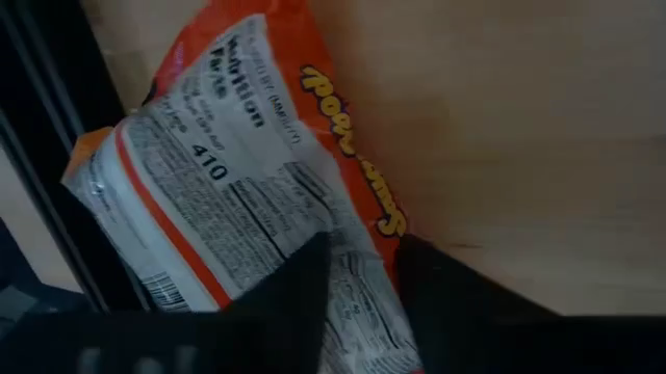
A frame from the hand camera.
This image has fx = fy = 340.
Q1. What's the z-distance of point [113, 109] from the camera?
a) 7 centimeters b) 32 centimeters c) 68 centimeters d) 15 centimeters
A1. d

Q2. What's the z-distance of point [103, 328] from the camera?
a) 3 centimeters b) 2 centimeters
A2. a

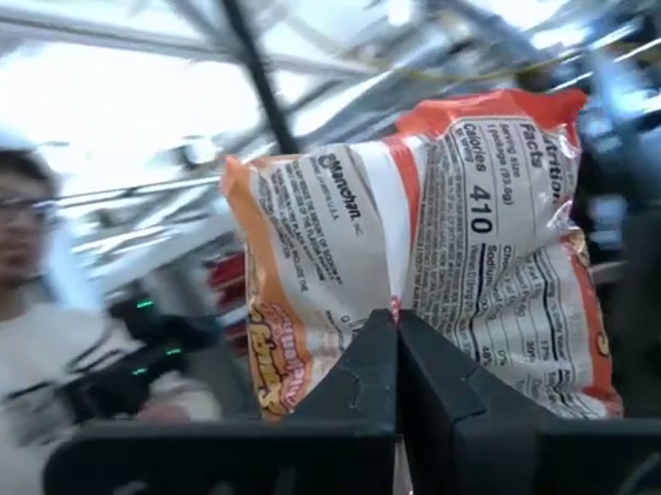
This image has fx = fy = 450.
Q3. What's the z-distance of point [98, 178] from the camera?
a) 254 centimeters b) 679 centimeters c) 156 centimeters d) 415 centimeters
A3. d

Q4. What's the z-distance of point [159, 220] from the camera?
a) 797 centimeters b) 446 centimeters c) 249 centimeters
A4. b

